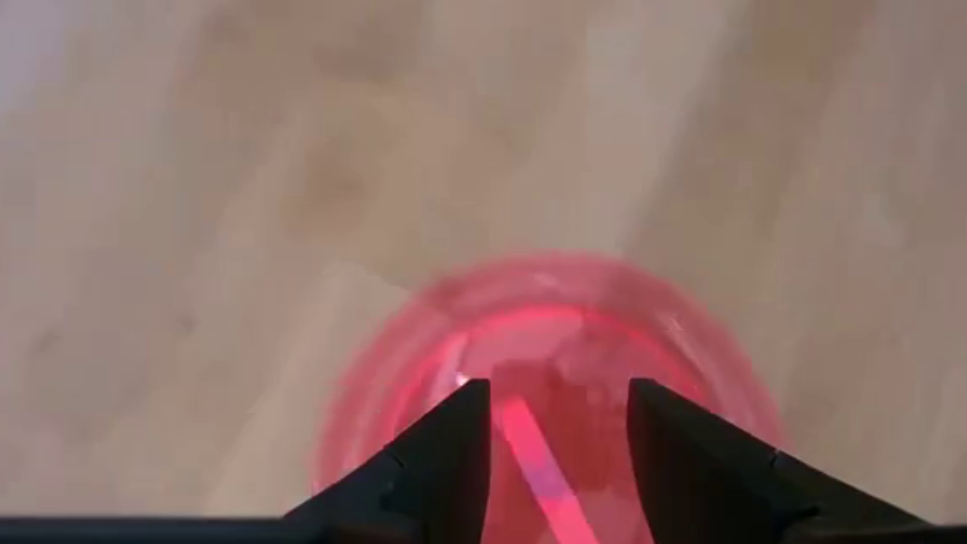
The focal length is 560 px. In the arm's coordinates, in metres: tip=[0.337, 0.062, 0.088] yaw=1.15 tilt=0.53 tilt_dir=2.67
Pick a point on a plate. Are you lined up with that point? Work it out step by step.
Plate: pixel (549, 405)
Where the gripper would land: (531, 415)
Offset right in the image ≈ 0.006 m
Offset up in the image ≈ 0.004 m
Image right, in the arm's axes = (cos(yaw), sin(yaw)) = (cos(1.15), sin(1.15)) = (0.408, 0.913)
Image up, in the arm's axes = (-sin(yaw), cos(yaw)) = (-0.913, 0.408)
Move = offset right × image right + offset up × image up = 0.006 × (0.408, 0.913) + 0.004 × (-0.913, 0.408) = (-0.001, 0.007) m
Goal = tip + move = (0.337, 0.062) + (-0.001, 0.007) = (0.336, 0.069) m
Length of the move = √((-0.001)² + 0.007²) = 0.007 m
Lined up (within 0.02 m)? 0.007 < 0.02, so yes
